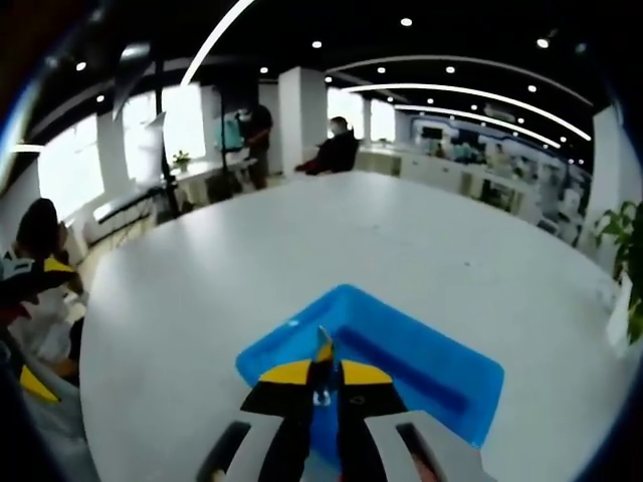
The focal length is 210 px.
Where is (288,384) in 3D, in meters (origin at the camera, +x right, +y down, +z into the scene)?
(-0.015, 0.055, 0.079)

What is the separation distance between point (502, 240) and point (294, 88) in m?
3.693

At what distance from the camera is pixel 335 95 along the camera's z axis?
374.1 centimetres

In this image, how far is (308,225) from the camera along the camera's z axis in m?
0.453

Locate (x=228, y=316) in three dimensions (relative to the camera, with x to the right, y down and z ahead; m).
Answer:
(-0.116, 0.074, 0.233)

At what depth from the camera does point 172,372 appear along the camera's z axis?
0.157 meters

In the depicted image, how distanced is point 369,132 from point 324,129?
6.401 feet

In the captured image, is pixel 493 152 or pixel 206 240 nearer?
pixel 206 240

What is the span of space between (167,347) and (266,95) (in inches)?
178.10

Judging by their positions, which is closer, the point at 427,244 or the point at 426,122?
the point at 427,244

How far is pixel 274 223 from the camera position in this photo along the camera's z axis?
0.463 m

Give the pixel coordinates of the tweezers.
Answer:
(324, 352)

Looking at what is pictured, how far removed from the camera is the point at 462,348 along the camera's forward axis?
12.9cm

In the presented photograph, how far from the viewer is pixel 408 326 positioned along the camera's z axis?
0.162 m

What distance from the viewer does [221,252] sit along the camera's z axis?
36.2cm

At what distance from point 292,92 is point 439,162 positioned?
260.4 cm

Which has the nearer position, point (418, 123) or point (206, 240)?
point (206, 240)

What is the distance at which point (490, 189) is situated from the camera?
3101mm
